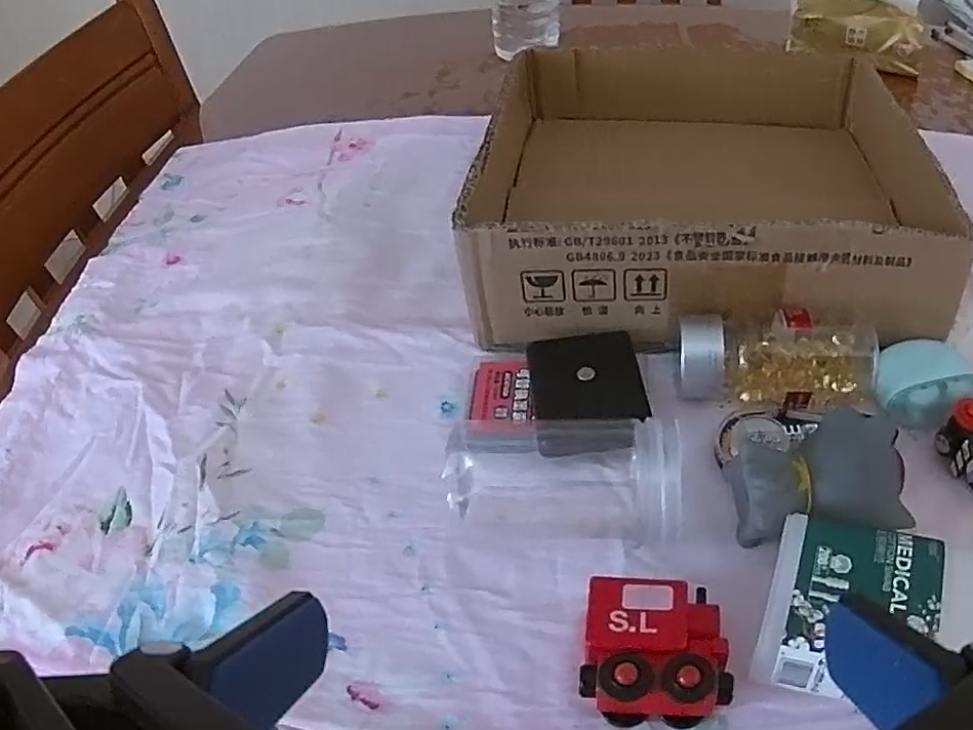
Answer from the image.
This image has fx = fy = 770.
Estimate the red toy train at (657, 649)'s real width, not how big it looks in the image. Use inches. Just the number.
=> 2.0
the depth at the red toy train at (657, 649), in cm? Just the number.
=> 25.4
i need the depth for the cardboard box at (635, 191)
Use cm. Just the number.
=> 46.9
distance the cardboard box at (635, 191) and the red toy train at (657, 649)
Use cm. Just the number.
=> 31.0
